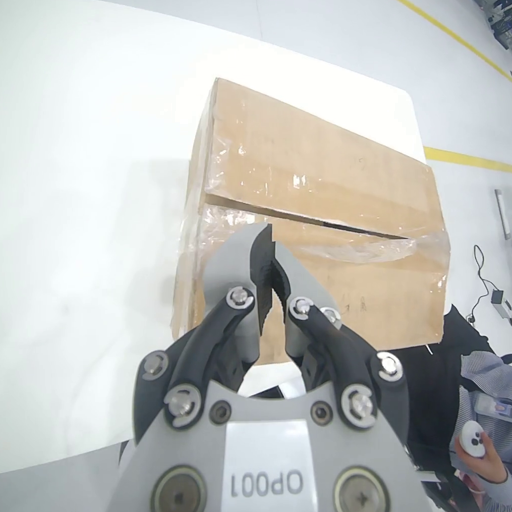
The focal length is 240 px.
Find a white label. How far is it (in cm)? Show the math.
Position in the image: (269, 476)
Edge pixels: (224, 467), (313, 467)
Span in the image = 313 - 224 = 89 px
Real span ~ 2.0 cm
Distance from the camera = focal length * real span / span in the image = 240 * 2.0 / 89 = 5.4 cm
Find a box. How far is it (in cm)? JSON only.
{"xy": [354, 208], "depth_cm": 24.2}
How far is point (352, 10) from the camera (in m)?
1.62
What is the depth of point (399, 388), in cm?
6.8
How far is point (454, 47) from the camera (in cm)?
237.2
